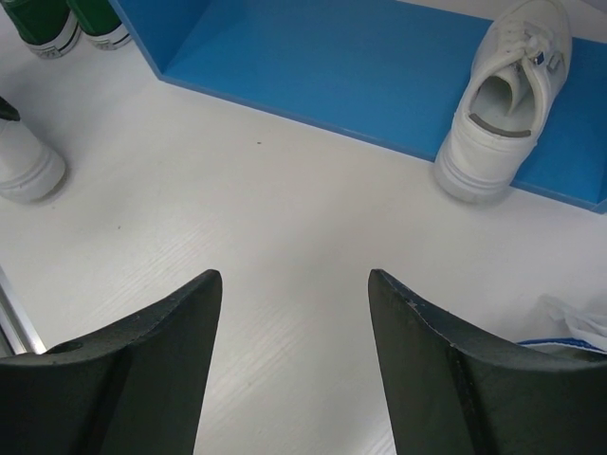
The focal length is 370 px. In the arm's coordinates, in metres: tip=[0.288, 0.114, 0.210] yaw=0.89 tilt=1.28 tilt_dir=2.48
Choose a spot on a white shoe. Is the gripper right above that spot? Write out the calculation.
White shoe: pixel (524, 56)
Spot straight below the gripper: (312, 341)
Error right in the image ≈ 0.184 m
Error up in the image ≈ 0.216 m
Image right, in the arm's axes = (cos(yaw), sin(yaw)) = (cos(0.89), sin(0.89)) = (0.629, 0.777)
Image up, in the arm's axes = (-sin(yaw), cos(yaw)) = (-0.777, 0.629)
Move = error right · image right + error up · image up = 0.184 · (0.629, 0.777) + 0.216 · (-0.777, 0.629) = (-0.052, 0.279) m
Goal = tip + move = (0.288, 0.114) + (-0.052, 0.279) = (0.236, 0.393) m
Length of the move = √((-0.052)² + 0.279²) = 0.284 m
Lined up (within 0.02 m)? 0.284 ≥ 0.02, so no
